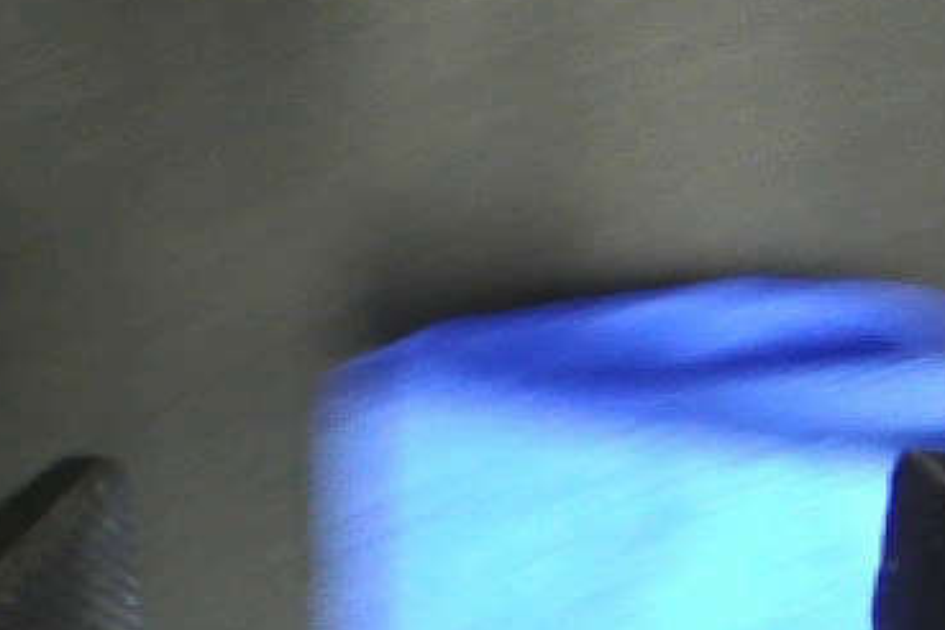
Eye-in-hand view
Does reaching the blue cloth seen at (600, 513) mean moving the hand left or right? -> right
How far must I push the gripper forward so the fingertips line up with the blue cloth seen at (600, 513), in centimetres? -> 12.7 centimetres
